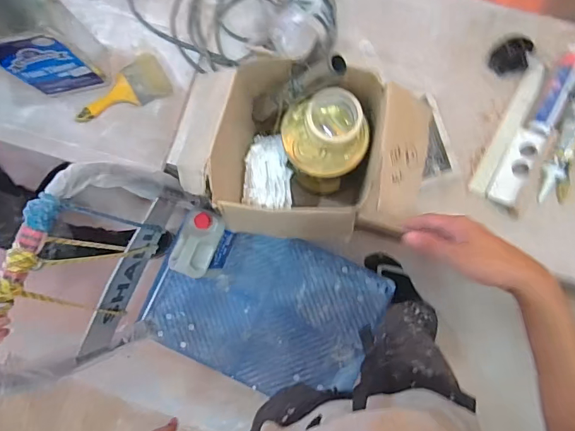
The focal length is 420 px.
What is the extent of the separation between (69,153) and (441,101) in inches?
34.03

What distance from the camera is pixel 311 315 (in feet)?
4.250

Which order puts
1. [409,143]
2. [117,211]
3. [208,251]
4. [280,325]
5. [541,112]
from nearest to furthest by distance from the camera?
[409,143], [541,112], [208,251], [280,325], [117,211]

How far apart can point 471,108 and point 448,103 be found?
58 mm

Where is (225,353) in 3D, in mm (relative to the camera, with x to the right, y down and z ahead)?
(-189, 429, 1314)

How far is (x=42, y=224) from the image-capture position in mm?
684

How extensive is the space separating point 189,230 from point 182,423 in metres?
0.819

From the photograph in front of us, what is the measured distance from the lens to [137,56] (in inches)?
40.11

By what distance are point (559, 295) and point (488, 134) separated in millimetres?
643

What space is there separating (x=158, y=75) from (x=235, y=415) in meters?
1.148

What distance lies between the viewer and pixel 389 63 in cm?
98.5

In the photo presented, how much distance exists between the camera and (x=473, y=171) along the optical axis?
940 mm

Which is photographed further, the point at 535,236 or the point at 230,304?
the point at 230,304

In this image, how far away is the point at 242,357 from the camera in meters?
1.304

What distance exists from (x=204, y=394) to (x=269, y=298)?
50.8 centimetres

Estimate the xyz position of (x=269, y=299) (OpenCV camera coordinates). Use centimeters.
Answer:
(-5.0, 26.2, 130.5)

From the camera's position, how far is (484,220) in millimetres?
935

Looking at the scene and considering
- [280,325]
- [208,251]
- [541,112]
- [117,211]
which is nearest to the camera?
[541,112]

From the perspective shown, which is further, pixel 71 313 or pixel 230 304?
pixel 71 313

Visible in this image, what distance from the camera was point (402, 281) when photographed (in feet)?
4.696

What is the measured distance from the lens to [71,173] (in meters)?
0.710

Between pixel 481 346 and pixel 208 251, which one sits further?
pixel 481 346

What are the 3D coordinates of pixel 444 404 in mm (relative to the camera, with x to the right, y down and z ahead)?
(230, 275, 587)
